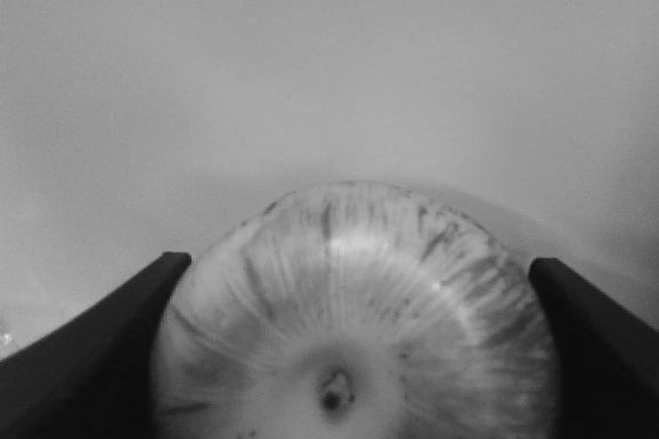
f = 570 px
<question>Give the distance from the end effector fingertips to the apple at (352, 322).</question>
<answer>~3.1cm</answer>
